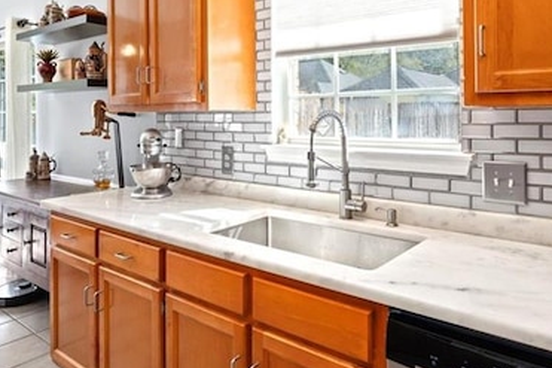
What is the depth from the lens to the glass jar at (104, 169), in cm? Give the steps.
Opposite edges: (104, 150), (103, 189)
Physical size parallel to the image plane ≈ 25.2 cm
Size in pixels = √((104 − 103)² + (189 − 150)²) = 39 px
Focal length ≈ 460 px
Depth = focal length × physical size / size in pixels = 460 × 25.2 / 39 = 297.2 cm
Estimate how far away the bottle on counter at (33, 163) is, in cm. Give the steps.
Opposite edges: (35, 147), (31, 179)
Physical size parallel to the image plane ≈ 25.5 cm
Size in pixels = √((35 − 31)² + (179 − 147)²) = 32 px
Depth = focal length × physical size / size in pixels = 460 × 25.5 / 32 = 366.6 cm
